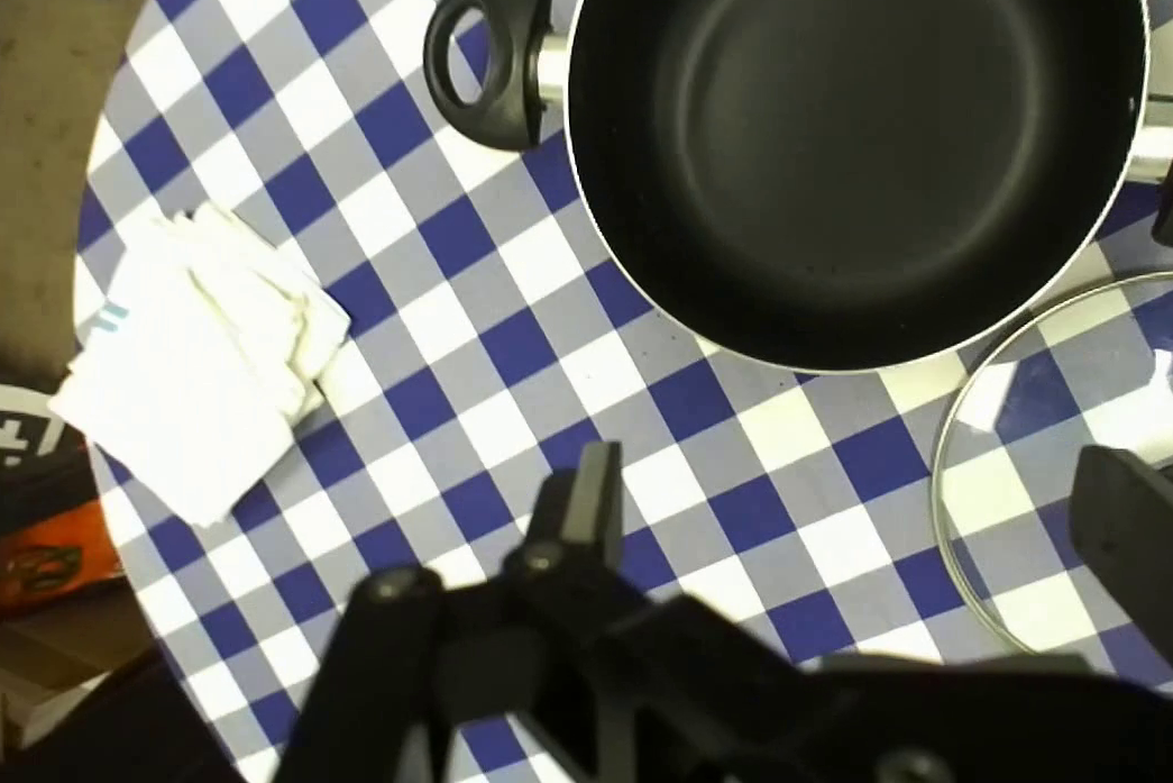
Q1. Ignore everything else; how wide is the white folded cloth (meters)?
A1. 0.173 metres

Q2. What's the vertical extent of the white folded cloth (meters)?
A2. 0.041 metres

